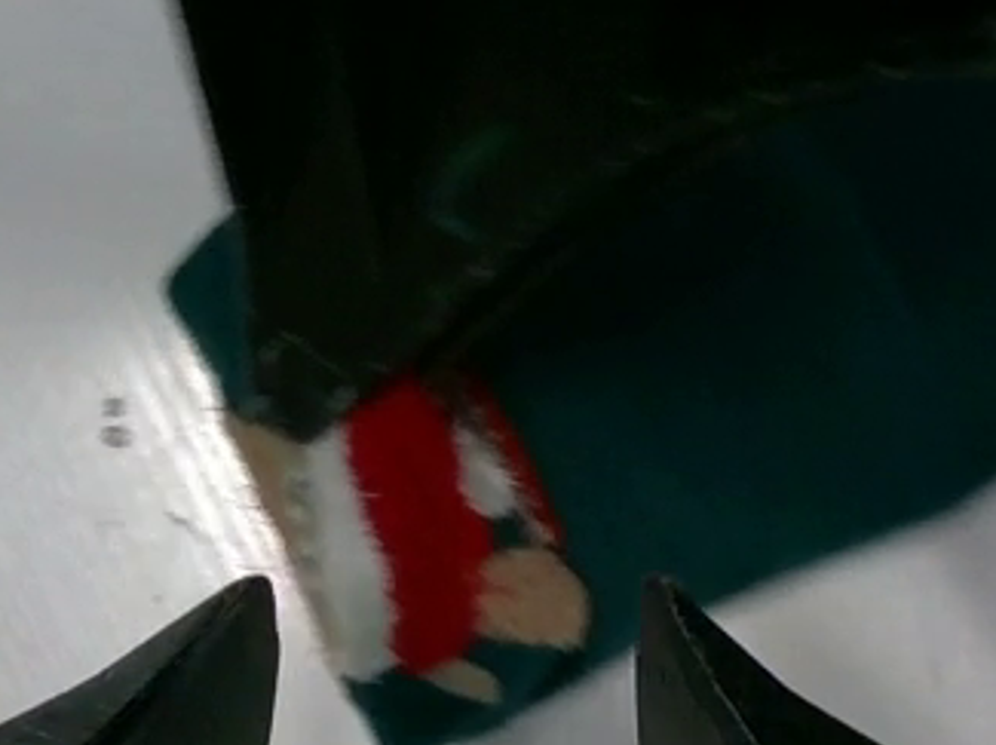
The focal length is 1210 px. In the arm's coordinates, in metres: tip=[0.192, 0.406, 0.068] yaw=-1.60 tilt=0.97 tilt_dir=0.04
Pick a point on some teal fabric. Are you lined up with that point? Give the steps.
Teal fabric: pixel (853, 317)
Going straight down, the gripper lands at: (479, 610)
Offset right in the image ≈ 0.058 m
Offset up in the image ≈ 0.046 m
Image right, in the arm's axes = (cos(yaw), sin(yaw)) = (cos(-1.60), sin(-1.60)) = (-0.029, -1.000)
Image up, in the arm's axes = (-sin(yaw), cos(yaw)) = (1.000, -0.029)
Move = offset right · image right + offset up · image up = 0.058 · (-0.029, -1.000) + 0.046 · (1.000, -0.029) = (0.044, -0.059) m
Target = tip + move = (0.192, 0.406) + (0.044, -0.059) = (0.236, 0.347) m
Distance to move = √(0.044² + (-0.059)²) = 0.074 m
Lined up (within 0.02 m)? 0.074 ≥ 0.02, so no
